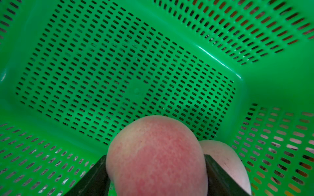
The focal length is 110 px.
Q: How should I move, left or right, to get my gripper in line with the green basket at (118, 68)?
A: Left
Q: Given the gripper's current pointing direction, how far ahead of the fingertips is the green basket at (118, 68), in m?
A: 0.089 metres
